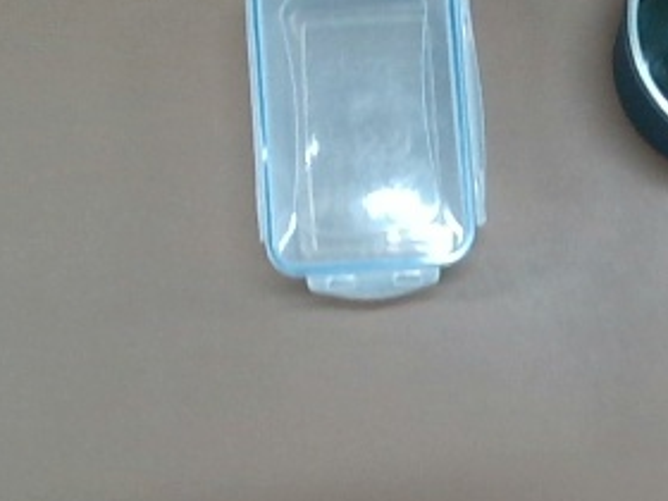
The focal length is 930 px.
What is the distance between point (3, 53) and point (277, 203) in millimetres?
234

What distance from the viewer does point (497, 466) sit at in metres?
0.61

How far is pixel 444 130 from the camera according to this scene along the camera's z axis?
0.61m

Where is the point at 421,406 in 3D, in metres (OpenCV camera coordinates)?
(0.060, 0.107, 0.627)

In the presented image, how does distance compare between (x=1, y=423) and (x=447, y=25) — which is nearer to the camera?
(x=447, y=25)

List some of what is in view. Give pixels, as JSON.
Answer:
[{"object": "clear plastic container", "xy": [363, 113]}]

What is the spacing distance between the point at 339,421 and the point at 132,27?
0.31m

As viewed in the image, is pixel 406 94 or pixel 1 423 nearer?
pixel 406 94

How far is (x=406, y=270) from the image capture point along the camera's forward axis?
587 millimetres

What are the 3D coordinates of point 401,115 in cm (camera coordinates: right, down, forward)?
(4.6, -8.8, 61.8)

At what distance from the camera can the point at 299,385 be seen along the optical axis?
641mm

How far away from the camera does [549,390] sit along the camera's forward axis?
616 mm

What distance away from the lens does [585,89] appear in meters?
0.64

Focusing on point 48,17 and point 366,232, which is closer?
point 366,232

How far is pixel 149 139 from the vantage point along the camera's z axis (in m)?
0.68

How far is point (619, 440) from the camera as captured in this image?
0.60m

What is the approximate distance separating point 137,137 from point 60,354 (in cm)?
15.8

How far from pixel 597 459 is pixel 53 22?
484 millimetres
